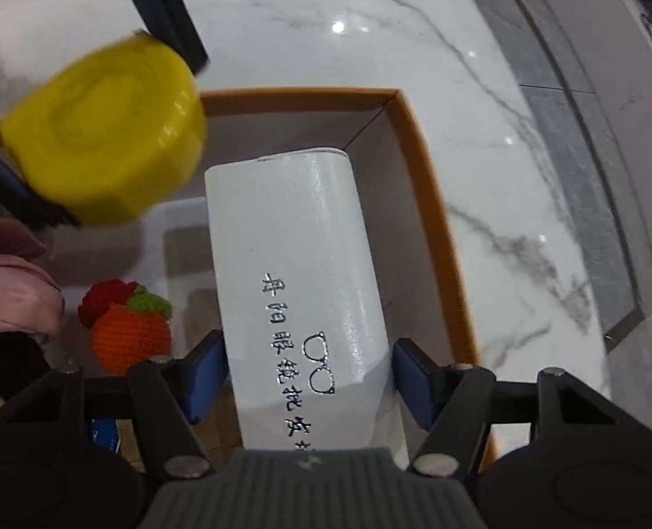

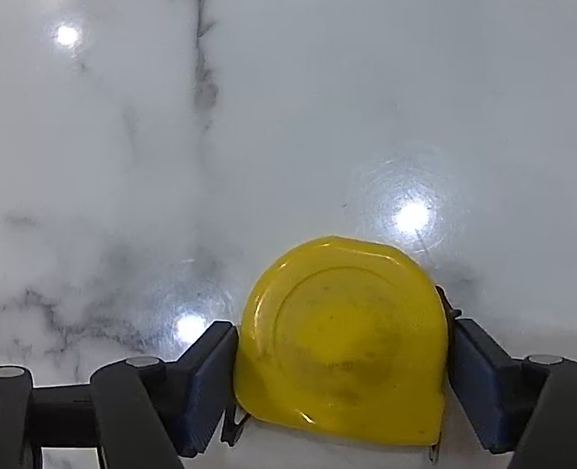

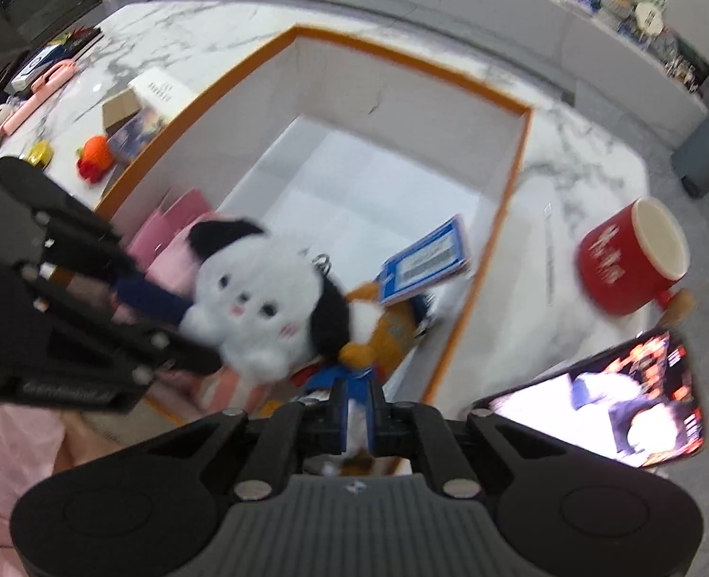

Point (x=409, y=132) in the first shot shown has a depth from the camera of 16.8cm.
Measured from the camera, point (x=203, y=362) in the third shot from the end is 10.7cm away.
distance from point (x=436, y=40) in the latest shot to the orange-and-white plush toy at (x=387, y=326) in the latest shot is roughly 139.1cm
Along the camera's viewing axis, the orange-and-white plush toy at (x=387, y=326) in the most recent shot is 19.7cm out.
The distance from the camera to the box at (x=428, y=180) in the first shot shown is 16.5cm.
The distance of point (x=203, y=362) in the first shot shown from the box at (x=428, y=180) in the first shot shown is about 11.1cm.
